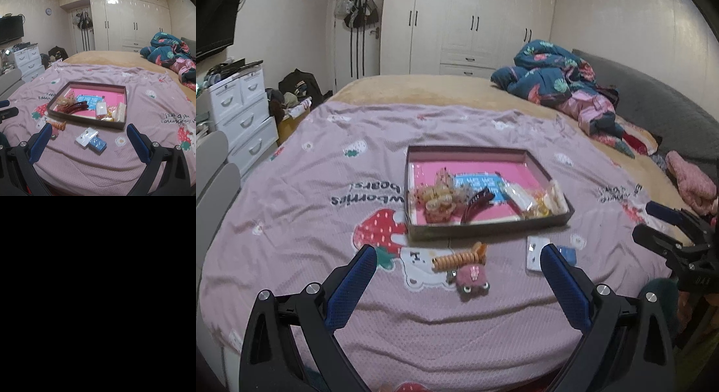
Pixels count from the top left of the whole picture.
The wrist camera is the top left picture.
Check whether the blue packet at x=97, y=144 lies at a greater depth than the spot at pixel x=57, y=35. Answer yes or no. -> No.
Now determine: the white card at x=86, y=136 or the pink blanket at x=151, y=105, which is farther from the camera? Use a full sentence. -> Checking the white card at x=86, y=136 against the pink blanket at x=151, y=105, the farther from the camera turns out to be the pink blanket.
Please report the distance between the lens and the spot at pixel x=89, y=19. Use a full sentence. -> The estimated depth of the spot at pixel x=89, y=19 from the camera is 2.333 m.
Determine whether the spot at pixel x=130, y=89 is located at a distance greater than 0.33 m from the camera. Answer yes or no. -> Yes.
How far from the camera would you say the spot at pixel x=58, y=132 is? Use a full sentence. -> Along the camera's viewing axis, the spot at pixel x=58, y=132 is 0.283 m out.
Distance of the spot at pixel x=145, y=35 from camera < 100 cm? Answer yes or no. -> No.
